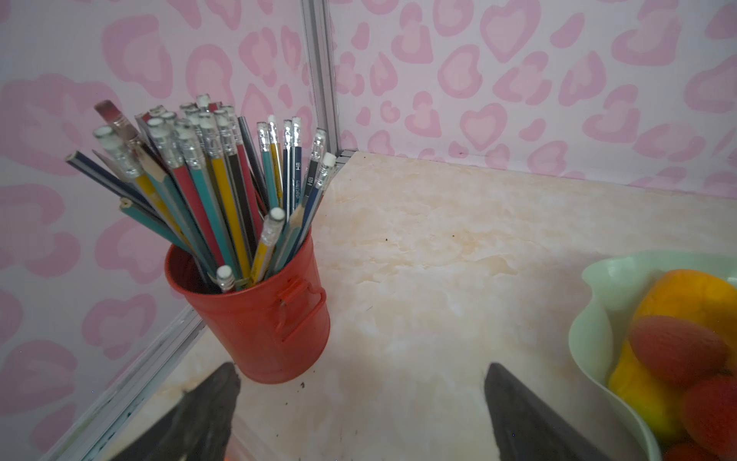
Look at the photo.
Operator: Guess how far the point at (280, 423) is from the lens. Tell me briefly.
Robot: Depth: 194 millimetres.
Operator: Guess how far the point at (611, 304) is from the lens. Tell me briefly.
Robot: Depth: 195 millimetres.
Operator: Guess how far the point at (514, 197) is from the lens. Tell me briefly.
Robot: Depth: 383 millimetres.
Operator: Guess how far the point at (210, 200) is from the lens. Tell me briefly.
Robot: Depth: 132 millimetres.
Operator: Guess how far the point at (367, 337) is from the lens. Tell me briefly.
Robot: Depth: 239 millimetres.
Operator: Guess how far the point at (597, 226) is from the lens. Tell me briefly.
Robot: Depth: 330 millimetres.
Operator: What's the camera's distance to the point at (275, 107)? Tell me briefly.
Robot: Roughly 414 millimetres from the viewpoint.
